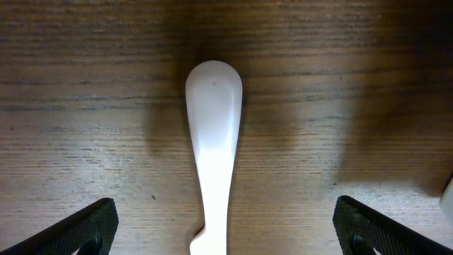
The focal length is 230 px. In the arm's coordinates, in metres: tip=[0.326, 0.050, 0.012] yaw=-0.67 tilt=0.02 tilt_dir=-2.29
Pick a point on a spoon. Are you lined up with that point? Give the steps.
Spoon: at (213, 83)
Where the gripper would land: (225, 181)
Offset right in the image ≈ -0.004 m
Offset up in the image ≈ 0.049 m
Image right, in the arm's axes = (cos(yaw), sin(yaw)) = (cos(-0.67), sin(-0.67)) = (0.784, -0.621)
Image up, in the arm's axes = (-sin(yaw), cos(yaw)) = (0.621, 0.784)
Move = offset right · image right + offset up · image up = -0.004 · (0.784, -0.621) + 0.049 · (0.621, 0.784) = (0.027, 0.041) m
New position = tip + move = (0.326, 0.050) + (0.027, 0.041) = (0.353, 0.091) m
Length of the move = √(0.027² + 0.041²) = 0.049 m
Lined up (within 0.02 m)? 0.049 ≥ 0.02, so no
